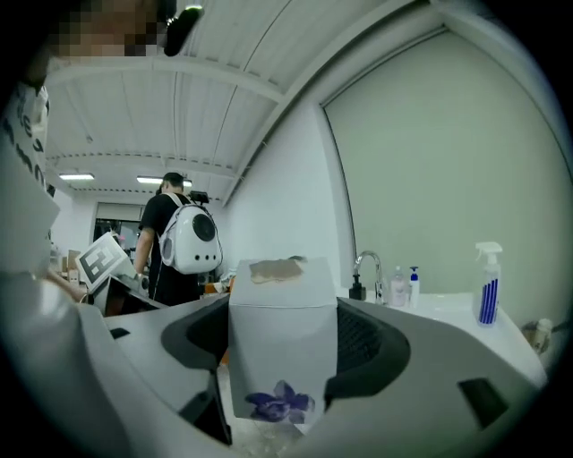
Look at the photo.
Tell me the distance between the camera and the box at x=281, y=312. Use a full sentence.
The range from the camera to the box at x=281, y=312 is 0.068 m.
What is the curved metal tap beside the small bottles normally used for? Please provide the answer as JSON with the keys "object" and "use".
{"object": "tap", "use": "dispensing water"}
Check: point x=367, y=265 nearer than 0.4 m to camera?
No
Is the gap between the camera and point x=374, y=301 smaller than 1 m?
Yes
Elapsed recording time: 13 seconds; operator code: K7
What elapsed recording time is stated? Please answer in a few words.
13 seconds
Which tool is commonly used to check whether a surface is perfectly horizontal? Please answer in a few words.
A spirit level
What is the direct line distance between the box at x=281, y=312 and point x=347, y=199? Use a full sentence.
Going straight from the box at x=281, y=312 to point x=347, y=199 covers 1.068 m.
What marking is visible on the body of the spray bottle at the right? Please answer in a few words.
Dark blue stripes
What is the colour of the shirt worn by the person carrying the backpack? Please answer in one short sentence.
The shirt is black.
